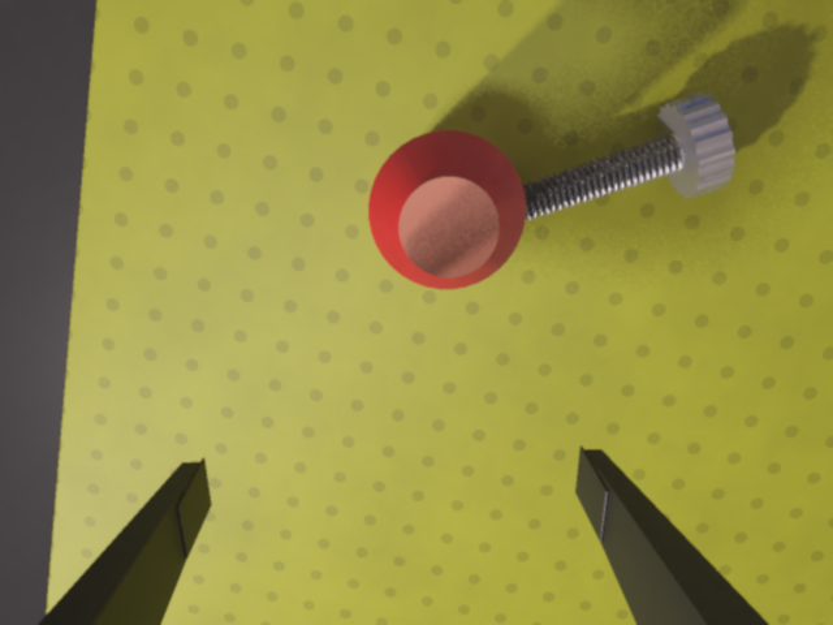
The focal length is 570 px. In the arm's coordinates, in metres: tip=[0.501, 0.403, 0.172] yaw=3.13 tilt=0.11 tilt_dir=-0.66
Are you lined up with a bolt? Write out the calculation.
Bolt: pixel (678, 154)
Going straight down, the gripper lands at: (419, 296)
Error right in the image: about 0.128 m
Error up in the image: about 0.079 m
Image right, in the arm's axes = (cos(yaw), sin(yaw)) = (cos(3.13), sin(3.13)) = (-1.000, 0.012)
Image up, in the arm's axes = (-sin(yaw), cos(yaw)) = (-0.012, -1.000)
Move = error right * image right + error up * image up = 0.128 * (-1.000, 0.012) + 0.079 * (-0.012, -1.000) = (-0.129, -0.077) m
New position = tip + move = (0.501, 0.403) + (-0.129, -0.077) = (0.372, 0.326) m
Length of the move = sqrt((-0.129)^2 + (-0.077)^2) = 0.150 m
Lined up (within 0.02 m)? 0.150 >= 0.02, so no
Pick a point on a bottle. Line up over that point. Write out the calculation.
Bottle: pixel (447, 210)
Going straight down, the gripper lands at: (419, 296)
Error right in the image: about 0.013 m
Error up in the image: about 0.064 m
Image right, in the arm's axes = (cos(yaw), sin(yaw)) = (cos(3.13), sin(3.13)) = (-1.000, 0.012)
Image up, in the arm's axes = (-sin(yaw), cos(yaw)) = (-0.012, -1.000)
Move = error right * image right + error up * image up = 0.013 * (-1.000, 0.012) + 0.064 * (-0.012, -1.000) = (-0.014, -0.064) m
New position = tip + move = (0.501, 0.403) + (-0.014, -0.064) = (0.487, 0.339) m
Length of the move = sqrt((-0.014)^2 + (-0.064)^2) = 0.066 m
Lined up already (within 0.02 m)? 0.066 >= 0.02, so no
